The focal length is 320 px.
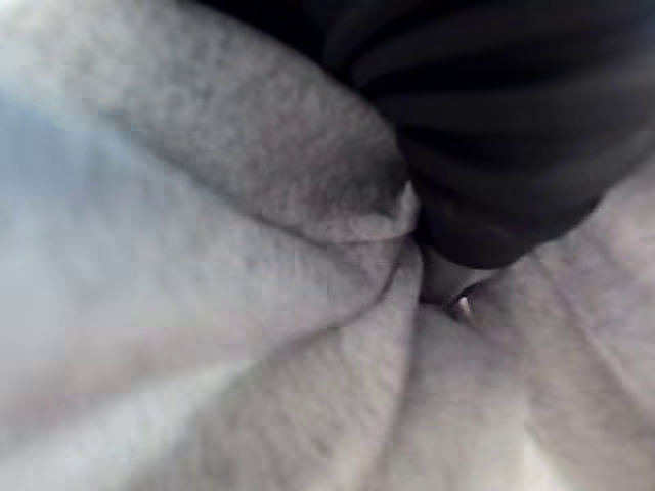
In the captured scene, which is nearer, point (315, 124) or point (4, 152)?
point (4, 152)

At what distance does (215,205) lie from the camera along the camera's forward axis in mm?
66

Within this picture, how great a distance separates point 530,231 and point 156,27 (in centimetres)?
7.1

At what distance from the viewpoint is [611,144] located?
44mm

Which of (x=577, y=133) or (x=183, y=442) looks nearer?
(x=577, y=133)

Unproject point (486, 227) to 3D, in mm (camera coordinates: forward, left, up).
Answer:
(64, -30, 7)

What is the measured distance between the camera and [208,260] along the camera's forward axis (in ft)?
0.20

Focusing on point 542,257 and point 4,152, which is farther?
point 542,257

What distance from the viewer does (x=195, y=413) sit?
0.06 metres

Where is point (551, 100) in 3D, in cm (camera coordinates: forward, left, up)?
(4.0, -2.7, 2.0)

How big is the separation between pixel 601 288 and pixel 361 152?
63 mm

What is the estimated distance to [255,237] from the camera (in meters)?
0.07

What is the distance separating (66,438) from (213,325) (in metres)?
0.03

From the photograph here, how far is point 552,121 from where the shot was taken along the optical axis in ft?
0.14

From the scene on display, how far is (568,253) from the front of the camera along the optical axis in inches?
3.00

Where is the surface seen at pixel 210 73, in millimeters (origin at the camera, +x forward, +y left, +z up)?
(53, 21, 32)

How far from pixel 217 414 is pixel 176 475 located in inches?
0.54

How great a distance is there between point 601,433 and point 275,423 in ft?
0.24

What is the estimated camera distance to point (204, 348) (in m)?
0.06

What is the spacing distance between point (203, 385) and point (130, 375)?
0.050 ft

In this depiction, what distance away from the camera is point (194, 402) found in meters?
0.06
